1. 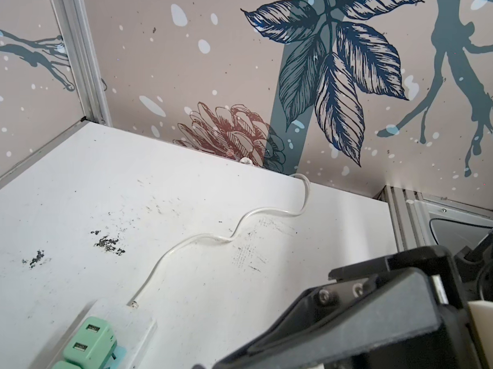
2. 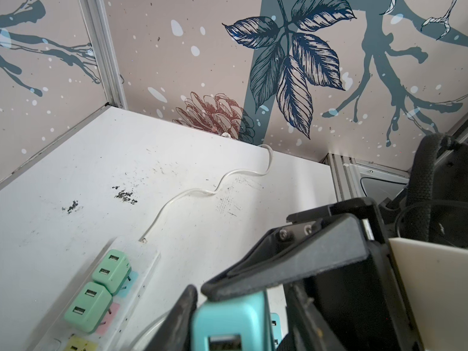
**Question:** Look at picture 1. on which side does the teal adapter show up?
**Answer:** left

